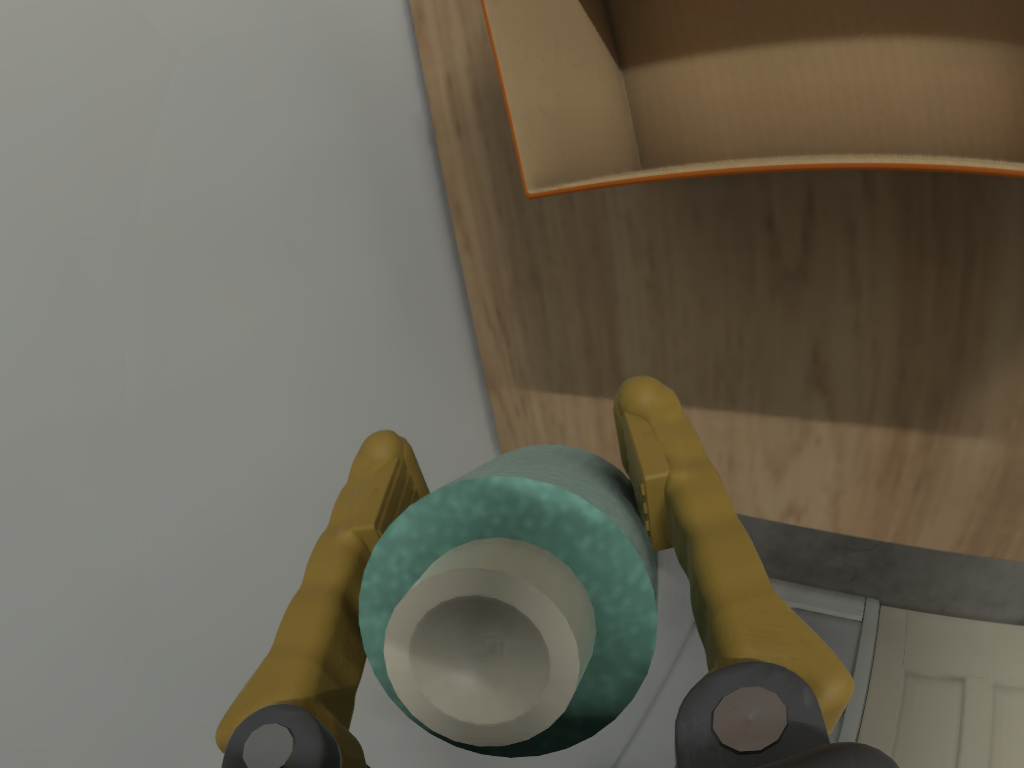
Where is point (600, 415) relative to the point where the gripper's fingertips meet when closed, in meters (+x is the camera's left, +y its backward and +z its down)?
(-0.062, -0.214, 0.003)

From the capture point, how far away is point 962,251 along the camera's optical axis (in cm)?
16.3

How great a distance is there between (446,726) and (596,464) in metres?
0.085

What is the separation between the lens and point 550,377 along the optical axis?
361 millimetres

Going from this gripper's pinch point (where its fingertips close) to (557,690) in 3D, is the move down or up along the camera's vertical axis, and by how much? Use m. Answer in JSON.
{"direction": "down", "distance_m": 0.018}

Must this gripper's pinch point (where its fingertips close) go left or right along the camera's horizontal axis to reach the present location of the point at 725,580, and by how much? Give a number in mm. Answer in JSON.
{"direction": "right", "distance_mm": 31}

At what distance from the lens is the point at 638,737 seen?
1.052 m

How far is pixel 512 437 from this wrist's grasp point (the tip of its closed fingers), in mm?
282

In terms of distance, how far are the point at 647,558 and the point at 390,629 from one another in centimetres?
4.4

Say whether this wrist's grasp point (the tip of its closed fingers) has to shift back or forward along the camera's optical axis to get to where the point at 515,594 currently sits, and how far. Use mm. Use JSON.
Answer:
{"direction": "back", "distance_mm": 80}

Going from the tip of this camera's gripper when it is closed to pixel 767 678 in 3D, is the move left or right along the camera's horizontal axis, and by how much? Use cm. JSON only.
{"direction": "right", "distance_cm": 3.0}

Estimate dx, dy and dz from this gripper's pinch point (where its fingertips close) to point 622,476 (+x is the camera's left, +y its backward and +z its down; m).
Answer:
(-0.031, -0.008, 0.008)

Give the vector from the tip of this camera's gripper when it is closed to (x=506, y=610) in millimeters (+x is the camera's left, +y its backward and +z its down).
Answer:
(2, 79, 8)

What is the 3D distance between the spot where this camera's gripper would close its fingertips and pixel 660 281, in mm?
185

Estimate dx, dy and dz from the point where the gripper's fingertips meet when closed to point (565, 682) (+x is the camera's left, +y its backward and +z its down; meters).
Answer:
(-0.005, 0.083, 0.017)

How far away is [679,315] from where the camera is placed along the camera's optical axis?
0.279 metres

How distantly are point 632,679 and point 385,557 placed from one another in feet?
0.143

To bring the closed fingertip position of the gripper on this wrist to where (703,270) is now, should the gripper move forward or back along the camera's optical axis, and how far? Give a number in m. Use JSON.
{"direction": "forward", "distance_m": 0.124}

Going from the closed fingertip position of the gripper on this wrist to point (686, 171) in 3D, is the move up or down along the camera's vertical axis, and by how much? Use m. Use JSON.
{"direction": "up", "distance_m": 0.085}

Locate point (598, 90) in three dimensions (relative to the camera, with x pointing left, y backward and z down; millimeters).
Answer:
(-42, -209, -144)
